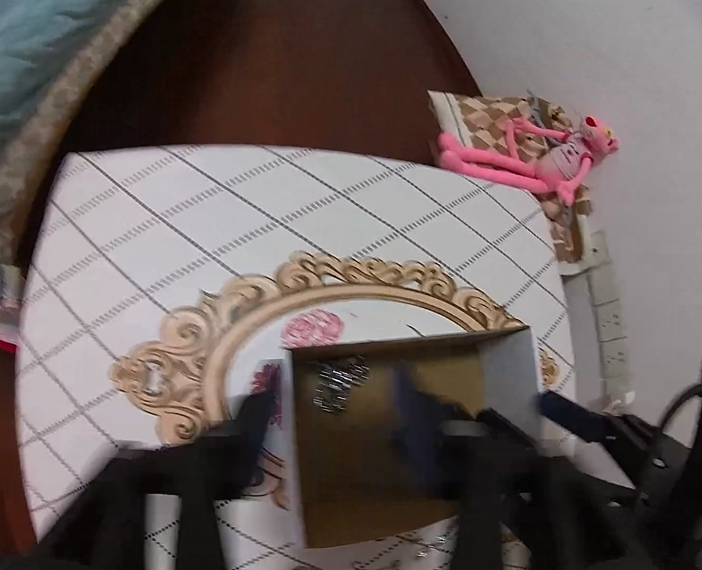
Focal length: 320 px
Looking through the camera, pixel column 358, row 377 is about 236mm away.
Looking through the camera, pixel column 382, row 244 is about 279mm away.
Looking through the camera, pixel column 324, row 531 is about 153mm away.
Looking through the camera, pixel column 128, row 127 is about 708mm away.
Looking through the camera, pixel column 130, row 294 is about 214mm away.
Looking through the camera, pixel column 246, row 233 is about 253mm away.
